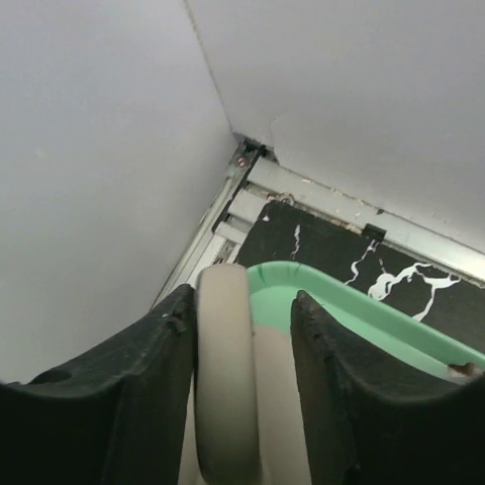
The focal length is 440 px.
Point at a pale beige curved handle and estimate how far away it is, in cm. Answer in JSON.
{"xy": [226, 389], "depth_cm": 10.9}
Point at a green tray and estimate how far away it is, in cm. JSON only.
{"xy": [407, 338], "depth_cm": 24.9}
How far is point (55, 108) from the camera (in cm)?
17.4
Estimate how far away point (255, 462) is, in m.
0.10
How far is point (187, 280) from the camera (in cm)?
31.6
